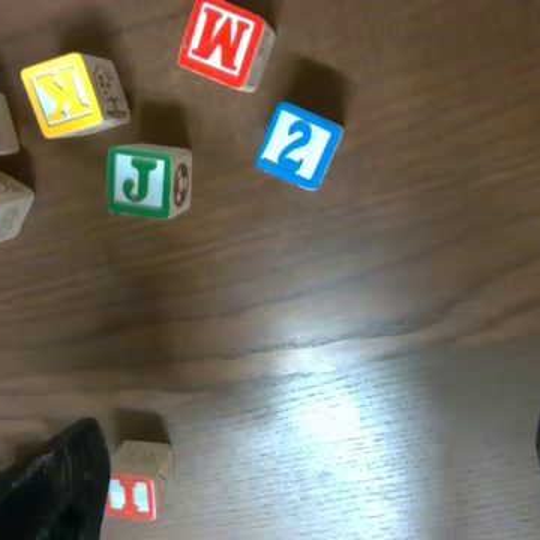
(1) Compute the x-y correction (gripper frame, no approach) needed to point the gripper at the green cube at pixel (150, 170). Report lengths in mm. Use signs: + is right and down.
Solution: (-71, -20)
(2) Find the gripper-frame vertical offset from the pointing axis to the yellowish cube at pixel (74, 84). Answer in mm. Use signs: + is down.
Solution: -56
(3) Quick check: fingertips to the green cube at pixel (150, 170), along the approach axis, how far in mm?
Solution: 144
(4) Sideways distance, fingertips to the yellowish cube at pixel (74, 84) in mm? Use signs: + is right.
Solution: -102
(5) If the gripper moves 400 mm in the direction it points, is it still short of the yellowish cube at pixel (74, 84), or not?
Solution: no
